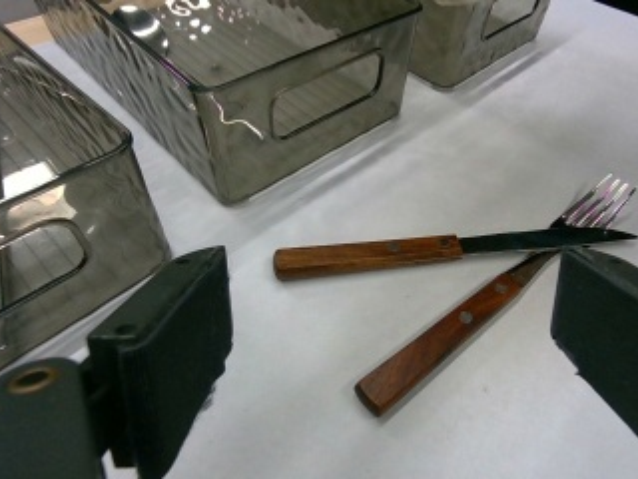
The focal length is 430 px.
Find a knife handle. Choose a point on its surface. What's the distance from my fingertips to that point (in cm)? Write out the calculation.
Where the fingertips would meet: at (395, 268), depth ~ 11.4 cm
Knife handle: at (310, 262), depth ~ 21.6 cm
Ahead = object depth - fingertip depth = 21.6 - 11.4 = 10.2 cm
Right of the fingertips ~ -3.4 cm
Down from the fingertips ~ 0.4 cm
Total distance = sqrt(ahead**2 + right**2 + down**2) = sqrt(10.2**2 + (-3.4)**2 + 0.4**2) = 10.8 cm
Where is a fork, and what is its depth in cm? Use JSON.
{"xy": [397, 374], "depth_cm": 18.3}
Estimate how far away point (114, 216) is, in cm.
17.6
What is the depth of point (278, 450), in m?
0.170
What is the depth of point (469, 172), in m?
0.282
